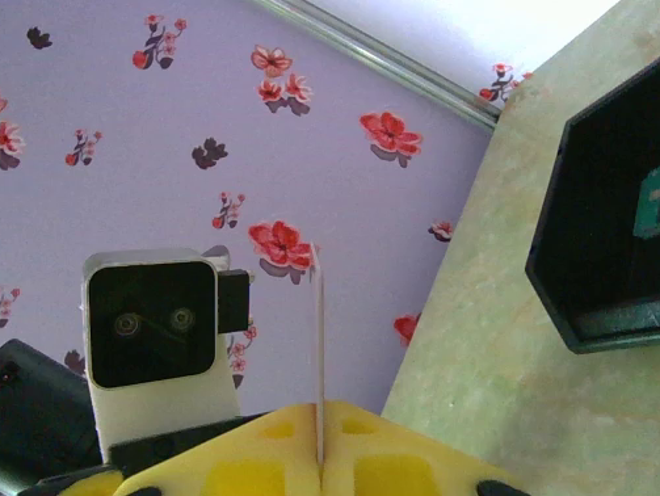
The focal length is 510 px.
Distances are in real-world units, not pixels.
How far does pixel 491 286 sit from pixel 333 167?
1.206 feet

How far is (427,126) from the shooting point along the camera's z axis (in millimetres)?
905

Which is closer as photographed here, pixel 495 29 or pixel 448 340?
pixel 448 340

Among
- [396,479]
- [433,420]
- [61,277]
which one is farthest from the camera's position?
[61,277]

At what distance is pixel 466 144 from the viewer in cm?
91.3

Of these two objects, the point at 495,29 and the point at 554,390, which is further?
the point at 495,29

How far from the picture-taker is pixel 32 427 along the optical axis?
21.5 cm

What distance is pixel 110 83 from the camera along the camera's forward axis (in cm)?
79.5

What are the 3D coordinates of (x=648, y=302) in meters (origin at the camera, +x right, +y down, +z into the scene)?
(0.181, 0.031, 0.297)

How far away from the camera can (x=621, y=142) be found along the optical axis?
397 millimetres

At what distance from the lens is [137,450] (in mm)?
166

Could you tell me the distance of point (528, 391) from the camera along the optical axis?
0.436m

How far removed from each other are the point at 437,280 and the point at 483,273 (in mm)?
138

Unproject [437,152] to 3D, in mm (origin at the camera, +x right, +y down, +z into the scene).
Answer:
(188, -167, 899)

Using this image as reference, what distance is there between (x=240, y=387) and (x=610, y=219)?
21.78 inches

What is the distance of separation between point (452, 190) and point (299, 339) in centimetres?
36.6

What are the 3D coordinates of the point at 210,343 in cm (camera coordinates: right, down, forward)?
(-4.3, 3.4, 18.3)

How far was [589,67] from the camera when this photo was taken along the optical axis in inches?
24.15

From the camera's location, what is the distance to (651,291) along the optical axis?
357mm

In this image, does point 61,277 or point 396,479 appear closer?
point 396,479

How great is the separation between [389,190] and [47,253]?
0.542 metres

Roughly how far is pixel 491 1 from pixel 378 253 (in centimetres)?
40.8

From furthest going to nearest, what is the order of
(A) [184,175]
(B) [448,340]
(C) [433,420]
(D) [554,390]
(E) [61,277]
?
(A) [184,175]
(E) [61,277]
(B) [448,340]
(C) [433,420]
(D) [554,390]
